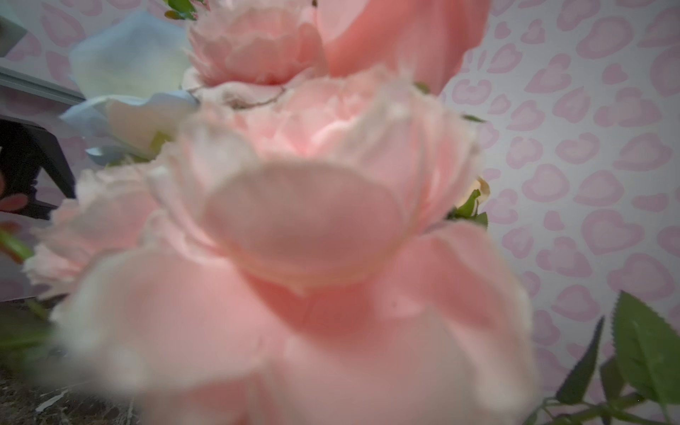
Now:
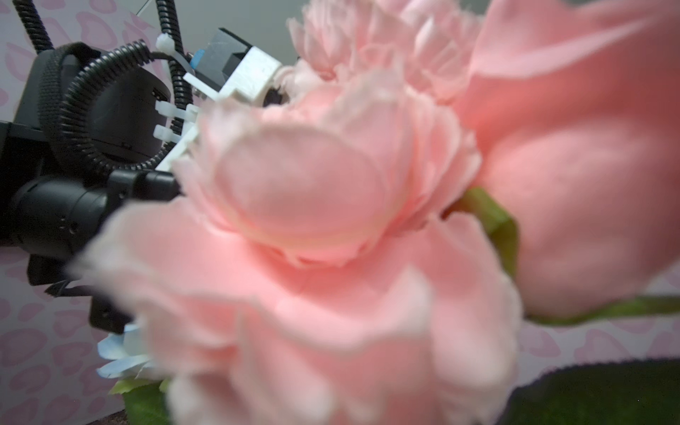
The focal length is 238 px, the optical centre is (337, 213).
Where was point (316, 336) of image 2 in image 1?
moved
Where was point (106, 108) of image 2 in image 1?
out of view
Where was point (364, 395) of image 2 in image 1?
moved
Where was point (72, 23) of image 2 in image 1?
out of view
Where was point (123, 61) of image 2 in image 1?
moved
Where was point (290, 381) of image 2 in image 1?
moved
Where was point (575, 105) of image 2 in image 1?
moved
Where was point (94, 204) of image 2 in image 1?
out of view
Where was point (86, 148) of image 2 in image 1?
out of view
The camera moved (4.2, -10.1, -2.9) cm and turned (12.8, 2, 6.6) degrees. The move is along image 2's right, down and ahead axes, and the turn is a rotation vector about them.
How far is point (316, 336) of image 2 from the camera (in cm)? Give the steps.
Same point in image 1: it moved, so can't triangulate
Depth by eye ~ 4.4 cm
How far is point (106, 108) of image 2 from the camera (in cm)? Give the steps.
Same point in image 1: out of view, so can't triangulate
Depth by eye ~ 14.5 cm
